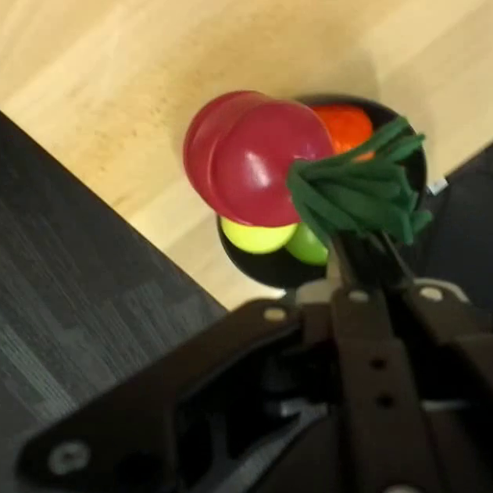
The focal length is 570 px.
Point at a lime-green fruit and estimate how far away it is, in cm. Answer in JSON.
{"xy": [256, 239], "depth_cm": 42.5}
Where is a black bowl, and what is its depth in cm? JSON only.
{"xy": [277, 270], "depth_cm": 45.5}
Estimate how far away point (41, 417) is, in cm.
153.7
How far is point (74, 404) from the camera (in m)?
1.536
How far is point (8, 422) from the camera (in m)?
1.525
